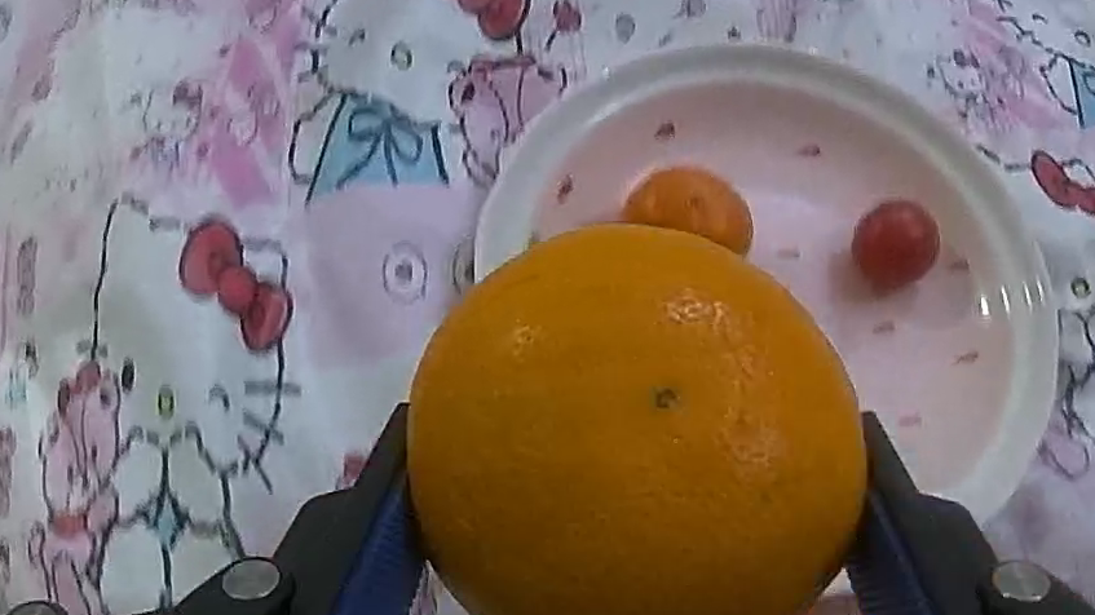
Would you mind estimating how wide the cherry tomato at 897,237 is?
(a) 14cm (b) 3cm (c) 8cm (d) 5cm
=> b
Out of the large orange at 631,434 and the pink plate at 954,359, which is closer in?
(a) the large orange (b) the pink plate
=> a
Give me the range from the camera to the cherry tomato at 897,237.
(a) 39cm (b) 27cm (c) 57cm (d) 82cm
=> b
